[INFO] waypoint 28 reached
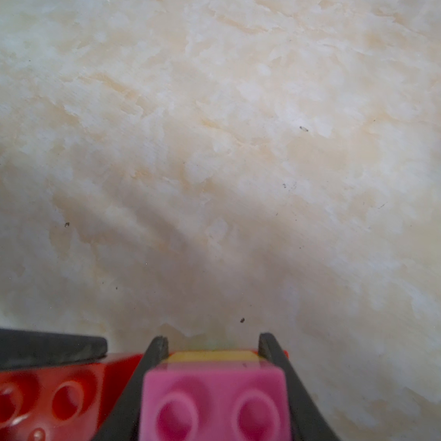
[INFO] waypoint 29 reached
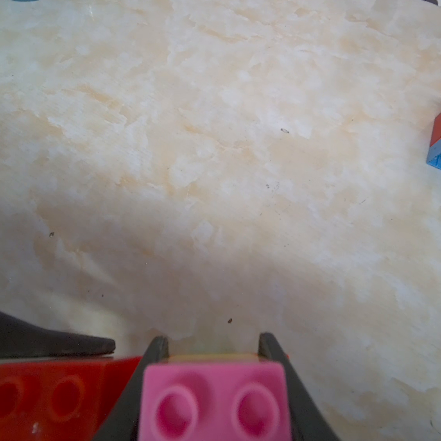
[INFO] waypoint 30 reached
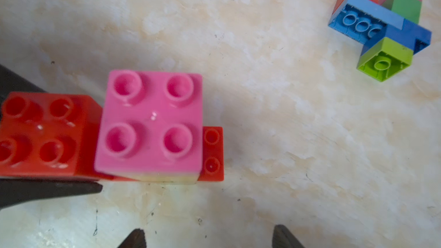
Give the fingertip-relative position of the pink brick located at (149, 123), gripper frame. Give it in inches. 0.8 inches left / 2.4 inches up / 0.2 inches back.
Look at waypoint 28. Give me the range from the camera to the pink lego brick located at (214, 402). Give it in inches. 2.2 inches.
